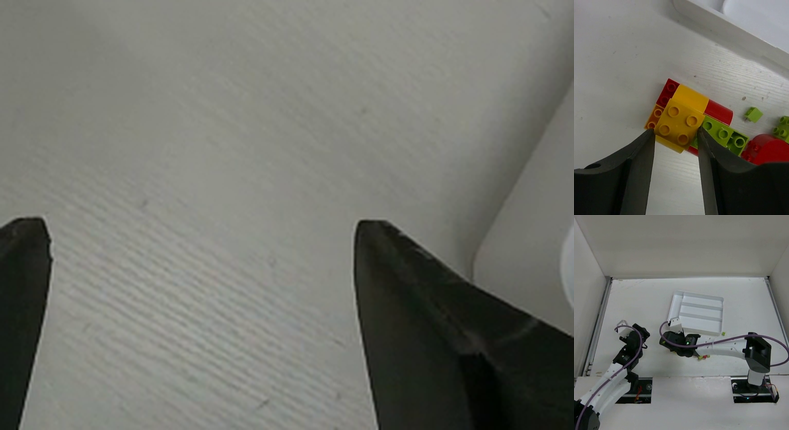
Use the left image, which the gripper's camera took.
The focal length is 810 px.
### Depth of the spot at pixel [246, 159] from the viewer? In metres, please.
0.267m

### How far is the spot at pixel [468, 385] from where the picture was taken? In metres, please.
0.084m

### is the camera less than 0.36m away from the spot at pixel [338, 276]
yes

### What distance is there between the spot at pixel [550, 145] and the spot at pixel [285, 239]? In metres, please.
0.126m

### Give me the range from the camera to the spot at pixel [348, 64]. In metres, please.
0.294m

